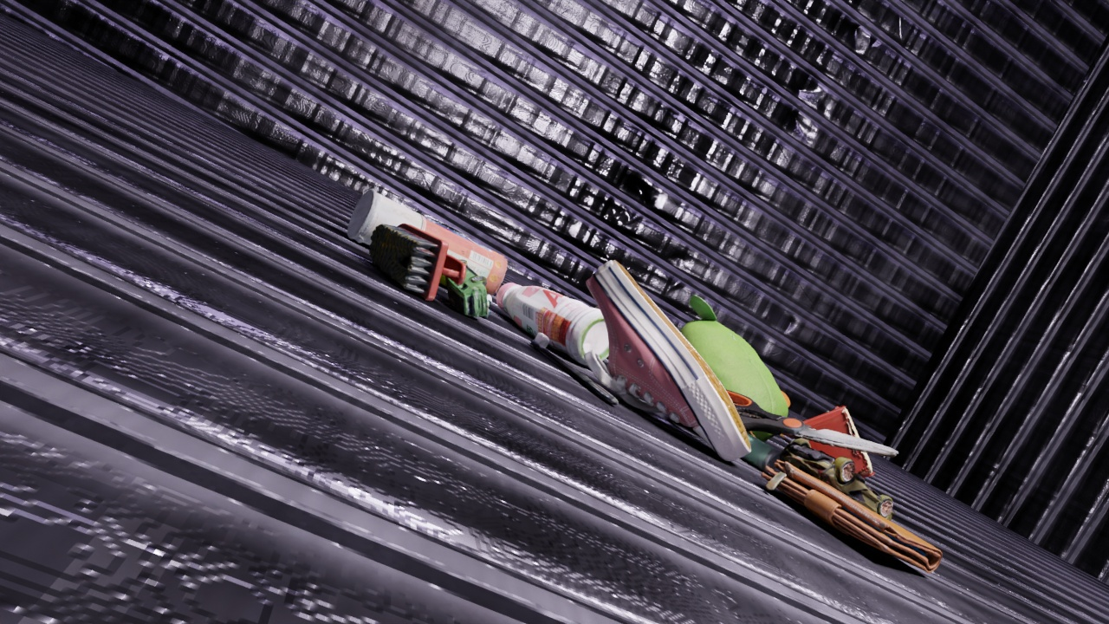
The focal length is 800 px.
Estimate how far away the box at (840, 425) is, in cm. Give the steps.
Opposite edges: (831, 409), (863, 479)
Real size parallel to the image plane ≈ 9.3 cm
Apparent size = √((863 - 831)² + (479 - 409)²) = 77 px
Depth = focal length × real size / apparent size = 800 × 9.3 / 77 = 96.6 cm
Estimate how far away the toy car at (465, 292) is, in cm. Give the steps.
Opposite edges: (468, 268), (468, 316)
Real size parallel to the image plane ≈ 5.3 cm
Apparent size = 316 - 268 = 48 px
Depth = focal length × real size / apparent size = 800 × 5.3 / 48 = 88.3 cm
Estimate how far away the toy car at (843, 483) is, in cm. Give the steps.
Opposite edges: (785, 446), (894, 506)
Real size parallel to the image plane ≈ 13.0 cm
Apparent size = √((894 - 785)² + (506 - 446)²) = 124 px
Depth = focal length × real size / apparent size = 800 × 13.0 / 124 = 83.9 cm
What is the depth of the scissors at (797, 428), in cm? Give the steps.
Opposite edges: (728, 397), (896, 455)
Real size parallel to the image plane ≈ 18.2 cm
Apparent size = √((896 - 728)² + (455 - 397)²) = 178 px
Depth = focal length × real size / apparent size = 800 × 18.2 / 178 = 81.8 cm
